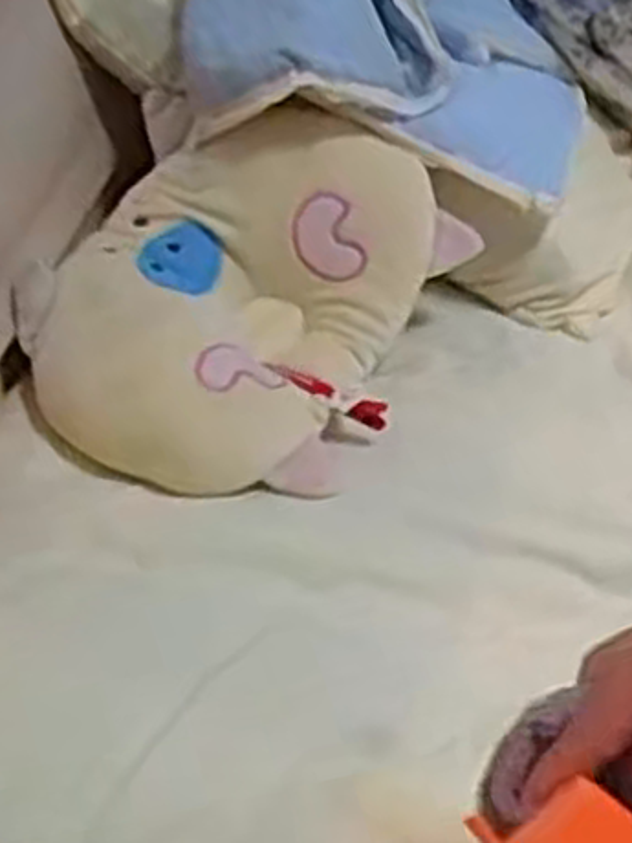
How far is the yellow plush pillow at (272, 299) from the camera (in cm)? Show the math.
Edges: (28, 265), (457, 265)
True size ≈ 23.1 cm
Size in pixels = 457 - 28 = 429 px
Focal length ≈ 1300 px
Depth = focal length × true size / size in pixels = 1300 × 23.1 / 429 = 70.0 cm
